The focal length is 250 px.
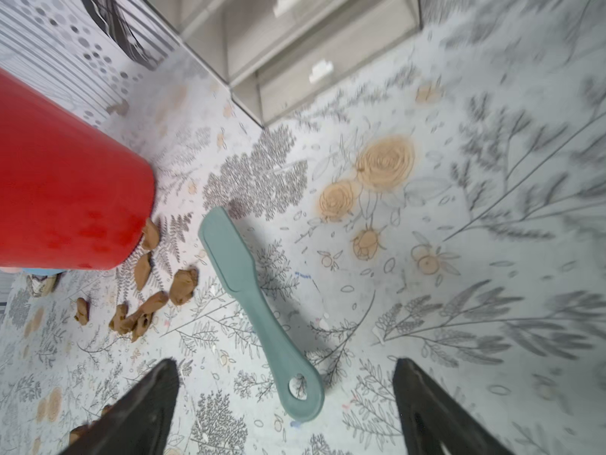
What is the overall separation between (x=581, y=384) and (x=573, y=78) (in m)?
0.14

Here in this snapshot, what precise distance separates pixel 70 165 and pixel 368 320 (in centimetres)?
30.5

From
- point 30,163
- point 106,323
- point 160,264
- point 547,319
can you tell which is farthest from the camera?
point 106,323

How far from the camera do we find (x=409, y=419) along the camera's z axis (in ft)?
0.29

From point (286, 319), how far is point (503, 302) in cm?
13.1

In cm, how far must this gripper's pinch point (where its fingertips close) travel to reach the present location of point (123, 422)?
5.2

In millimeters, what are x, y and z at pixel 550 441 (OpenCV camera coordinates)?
(107, 87, 119)

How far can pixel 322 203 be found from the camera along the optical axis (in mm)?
202

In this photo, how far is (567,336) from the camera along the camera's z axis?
0.12 meters

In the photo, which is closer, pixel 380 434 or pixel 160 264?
pixel 380 434

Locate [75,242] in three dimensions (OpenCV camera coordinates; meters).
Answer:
(-0.242, 0.015, 0.254)

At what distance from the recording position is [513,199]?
0.480ft

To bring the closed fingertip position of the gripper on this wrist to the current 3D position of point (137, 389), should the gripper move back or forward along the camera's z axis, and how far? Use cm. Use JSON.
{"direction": "back", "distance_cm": 2.2}

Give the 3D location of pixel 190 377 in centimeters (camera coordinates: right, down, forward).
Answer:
(-10.2, 12.6, 22.2)

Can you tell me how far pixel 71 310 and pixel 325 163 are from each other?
440 mm

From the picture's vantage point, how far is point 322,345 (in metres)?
0.17

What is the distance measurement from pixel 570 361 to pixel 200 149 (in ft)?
1.10

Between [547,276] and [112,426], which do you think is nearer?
[112,426]

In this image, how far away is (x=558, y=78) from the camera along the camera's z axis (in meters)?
0.15

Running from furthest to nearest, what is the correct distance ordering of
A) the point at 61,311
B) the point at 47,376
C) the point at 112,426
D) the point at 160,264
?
the point at 61,311, the point at 47,376, the point at 160,264, the point at 112,426

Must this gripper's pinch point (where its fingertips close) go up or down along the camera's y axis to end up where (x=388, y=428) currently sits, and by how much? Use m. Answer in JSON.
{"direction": "down", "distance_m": 0.054}

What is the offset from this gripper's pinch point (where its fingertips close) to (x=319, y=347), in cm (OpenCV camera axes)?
(1.7, 2.5, 8.0)

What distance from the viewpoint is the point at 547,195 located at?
14.0 cm

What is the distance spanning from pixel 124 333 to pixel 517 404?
343 mm

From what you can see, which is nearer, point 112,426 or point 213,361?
point 112,426

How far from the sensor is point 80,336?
0.33 metres

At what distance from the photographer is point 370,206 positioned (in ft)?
0.60
